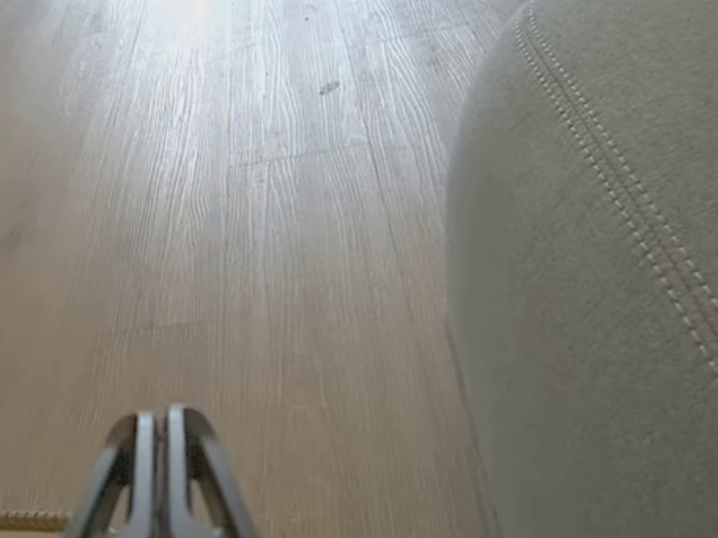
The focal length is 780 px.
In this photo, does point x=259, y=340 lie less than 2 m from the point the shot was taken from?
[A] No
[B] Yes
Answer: B
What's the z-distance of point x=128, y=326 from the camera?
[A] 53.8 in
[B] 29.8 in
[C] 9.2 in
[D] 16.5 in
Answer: B
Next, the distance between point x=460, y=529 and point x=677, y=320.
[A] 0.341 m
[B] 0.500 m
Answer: A
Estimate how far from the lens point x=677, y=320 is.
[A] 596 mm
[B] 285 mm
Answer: B
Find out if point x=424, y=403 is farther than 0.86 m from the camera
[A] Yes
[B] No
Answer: B
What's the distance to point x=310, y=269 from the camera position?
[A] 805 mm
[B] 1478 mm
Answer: A
